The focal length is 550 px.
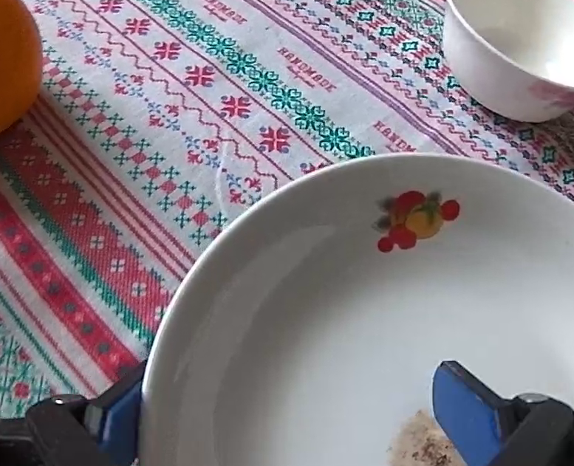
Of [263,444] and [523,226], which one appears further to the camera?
[523,226]

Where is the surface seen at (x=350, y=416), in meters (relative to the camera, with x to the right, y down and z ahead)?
(0.017, 0.051, 0.147)

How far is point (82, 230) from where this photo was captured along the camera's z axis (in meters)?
0.232

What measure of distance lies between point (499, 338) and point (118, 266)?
0.506ft

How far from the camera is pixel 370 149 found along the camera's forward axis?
277 mm

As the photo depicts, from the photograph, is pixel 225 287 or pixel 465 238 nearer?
pixel 225 287

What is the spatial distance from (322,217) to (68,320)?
11.9cm

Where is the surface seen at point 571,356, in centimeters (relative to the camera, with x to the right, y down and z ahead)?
(9.8, 4.2, 16.9)

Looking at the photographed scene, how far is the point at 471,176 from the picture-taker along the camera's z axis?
173 millimetres

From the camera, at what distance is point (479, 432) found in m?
0.111

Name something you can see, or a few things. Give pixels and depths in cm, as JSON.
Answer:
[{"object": "white plate", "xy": [421, 334], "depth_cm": 16.6}]

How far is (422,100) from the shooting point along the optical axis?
29.9cm

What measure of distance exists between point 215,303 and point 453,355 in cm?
7.7

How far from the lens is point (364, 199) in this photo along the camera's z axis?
0.170 meters

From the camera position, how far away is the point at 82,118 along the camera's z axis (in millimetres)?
261

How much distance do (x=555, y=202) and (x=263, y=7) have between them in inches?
8.81

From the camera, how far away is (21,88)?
23.2 cm

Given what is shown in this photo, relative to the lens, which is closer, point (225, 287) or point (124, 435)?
point (124, 435)
